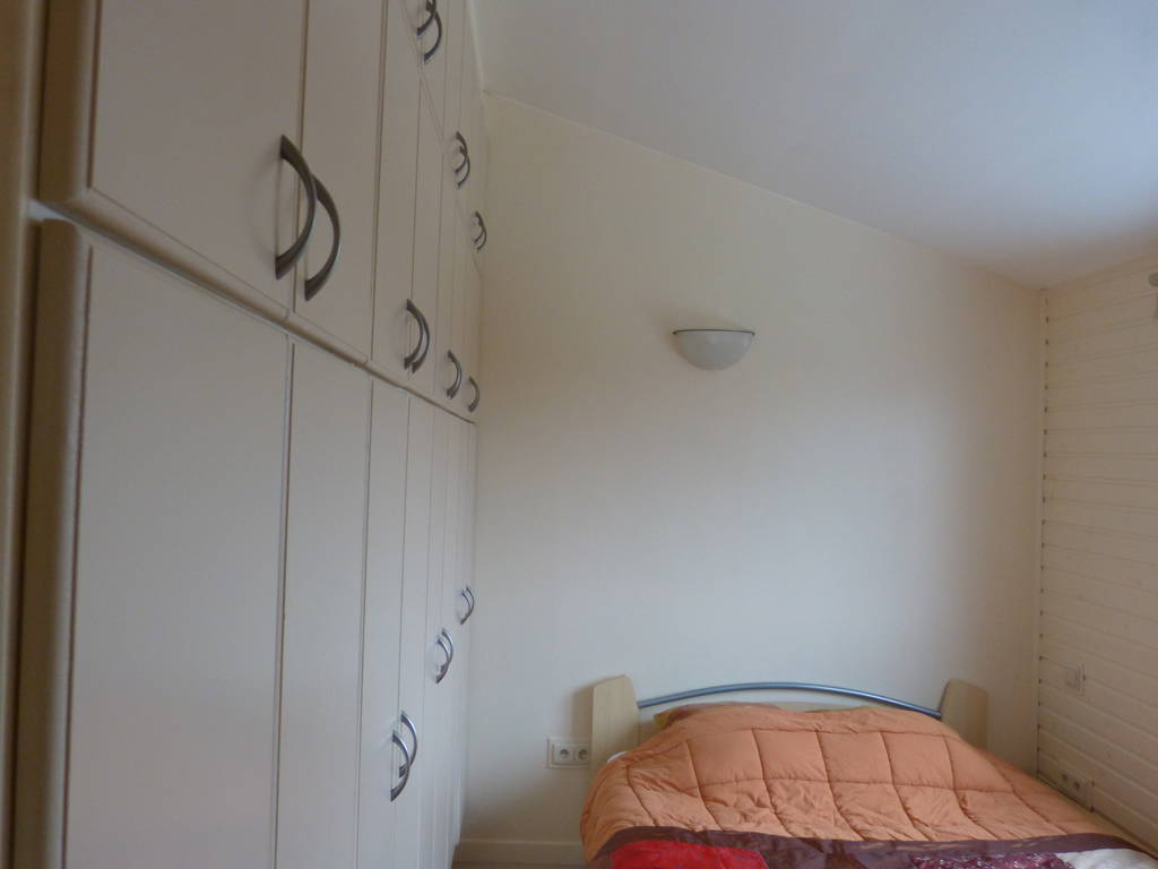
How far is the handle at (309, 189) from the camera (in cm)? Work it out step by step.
Edges: (286, 135), (281, 278)
True size ≈ 12.6 cm
Apparent size = √((286 - 281)² + (278 - 135)²) = 143 px
Focal length ≈ 840 px
Distance = focal length × true size / apparent size = 840 × 12.6 / 143 = 74.0 cm
